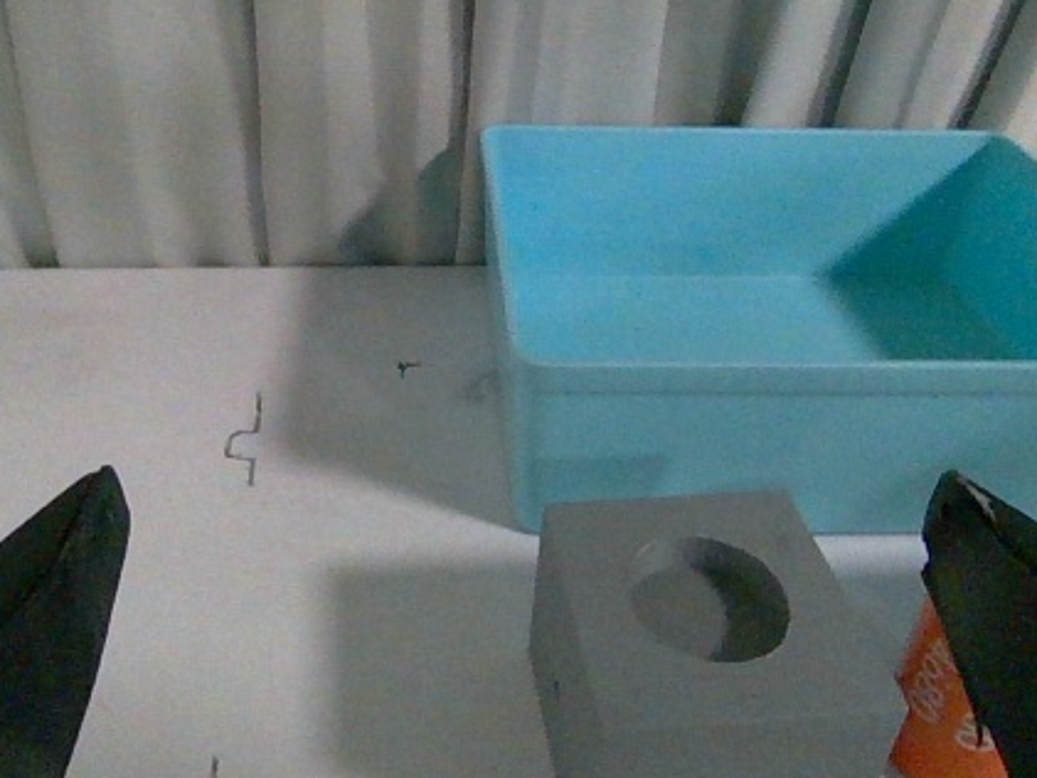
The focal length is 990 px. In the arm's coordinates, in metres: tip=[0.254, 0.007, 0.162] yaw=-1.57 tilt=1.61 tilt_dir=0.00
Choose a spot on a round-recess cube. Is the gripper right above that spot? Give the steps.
Round-recess cube: pixel (713, 680)
Where the gripper would land: below the image
Offset right in the image ≈ 0.080 m
Offset up in the image ≈ 0.108 m
Image right, in the arm's axes = (cos(yaw), sin(yaw)) = (cos(-1.57), sin(-1.57)) = (0.001, -1.000)
Image up, in the arm's axes = (-sin(yaw), cos(yaw)) = (1.000, 0.001)
Move = offset right × image right + offset up × image up = 0.080 × (0.001, -1.000) + 0.108 × (1.000, 0.001) = (0.108, -0.080) m
Target = tip + move = (0.254, 0.007) + (0.108, -0.080) = (0.362, -0.073) m
Length of the move = √(0.108² + (-0.080)²) = 0.134 m
Lined up (within 0.02 m)? 0.134 ≥ 0.02, so no
